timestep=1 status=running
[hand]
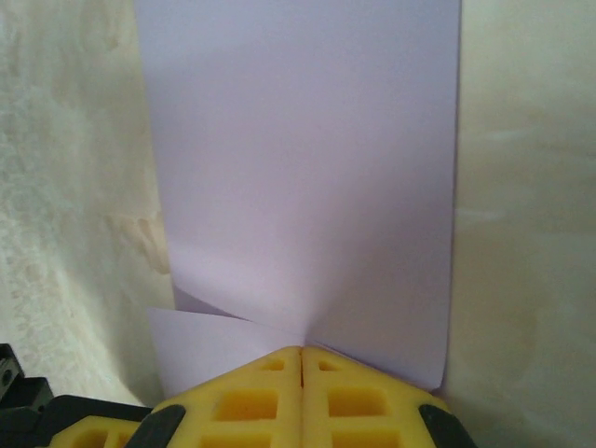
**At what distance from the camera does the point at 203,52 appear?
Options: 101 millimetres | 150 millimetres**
101 millimetres

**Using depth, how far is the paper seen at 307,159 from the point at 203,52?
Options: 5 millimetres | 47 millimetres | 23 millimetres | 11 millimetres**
47 millimetres

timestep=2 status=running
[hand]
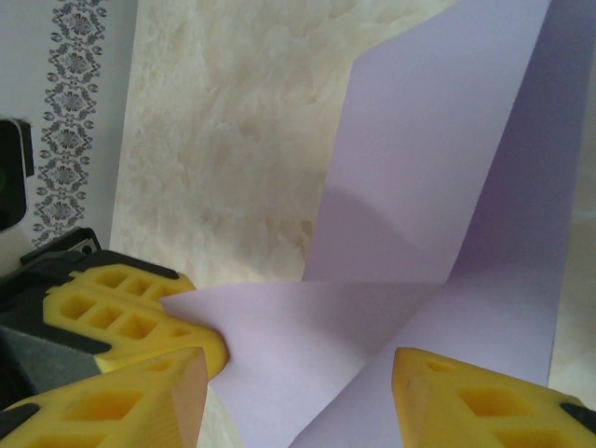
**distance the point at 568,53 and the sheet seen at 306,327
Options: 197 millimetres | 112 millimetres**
112 millimetres

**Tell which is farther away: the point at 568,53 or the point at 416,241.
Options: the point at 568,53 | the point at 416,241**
the point at 416,241

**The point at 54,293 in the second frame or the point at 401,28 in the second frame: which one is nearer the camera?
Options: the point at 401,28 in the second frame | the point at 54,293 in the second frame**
the point at 54,293 in the second frame

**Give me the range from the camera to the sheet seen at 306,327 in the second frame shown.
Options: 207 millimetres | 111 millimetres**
111 millimetres

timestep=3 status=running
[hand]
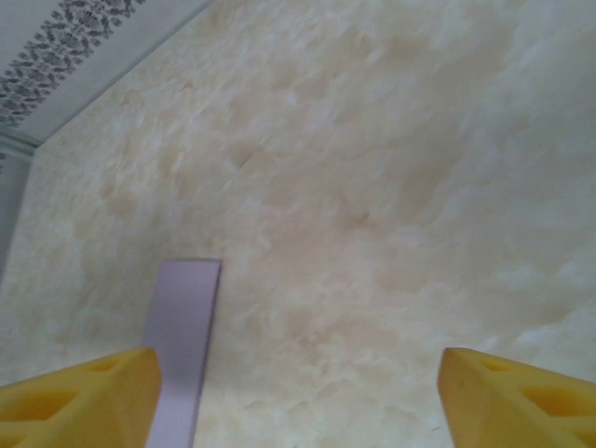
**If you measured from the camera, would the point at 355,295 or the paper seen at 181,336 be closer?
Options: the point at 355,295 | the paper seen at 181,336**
the point at 355,295

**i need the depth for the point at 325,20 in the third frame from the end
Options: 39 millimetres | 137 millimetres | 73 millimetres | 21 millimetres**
73 millimetres

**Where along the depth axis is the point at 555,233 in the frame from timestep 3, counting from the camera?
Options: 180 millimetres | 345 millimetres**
180 millimetres

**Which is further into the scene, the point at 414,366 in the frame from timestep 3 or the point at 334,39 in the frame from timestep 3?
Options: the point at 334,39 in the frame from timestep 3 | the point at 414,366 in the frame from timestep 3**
the point at 334,39 in the frame from timestep 3

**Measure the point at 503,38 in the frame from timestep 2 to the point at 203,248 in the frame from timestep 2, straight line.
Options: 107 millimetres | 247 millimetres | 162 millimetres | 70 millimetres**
247 millimetres

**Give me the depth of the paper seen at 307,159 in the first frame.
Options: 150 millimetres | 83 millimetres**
83 millimetres

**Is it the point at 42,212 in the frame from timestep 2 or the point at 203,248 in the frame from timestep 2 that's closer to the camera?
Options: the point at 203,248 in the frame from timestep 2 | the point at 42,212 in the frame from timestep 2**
the point at 203,248 in the frame from timestep 2

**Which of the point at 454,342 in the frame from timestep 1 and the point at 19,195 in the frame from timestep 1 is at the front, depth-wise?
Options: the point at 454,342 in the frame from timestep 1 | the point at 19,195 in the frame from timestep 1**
the point at 454,342 in the frame from timestep 1

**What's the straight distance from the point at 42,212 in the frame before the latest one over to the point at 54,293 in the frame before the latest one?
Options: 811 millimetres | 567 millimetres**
567 millimetres

